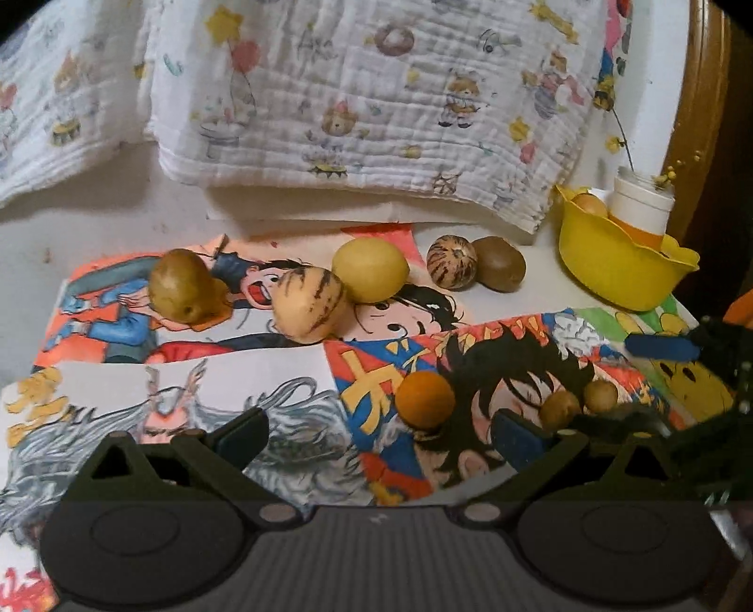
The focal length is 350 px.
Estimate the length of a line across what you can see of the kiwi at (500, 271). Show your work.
Actual size ≈ 5.7 cm
Endpoints: (496, 236), (503, 292)
Size in pixels = √((503 − 496)² + (292 − 236)²) = 56 px
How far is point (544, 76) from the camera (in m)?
0.270
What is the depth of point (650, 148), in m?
0.373
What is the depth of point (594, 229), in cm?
32.0
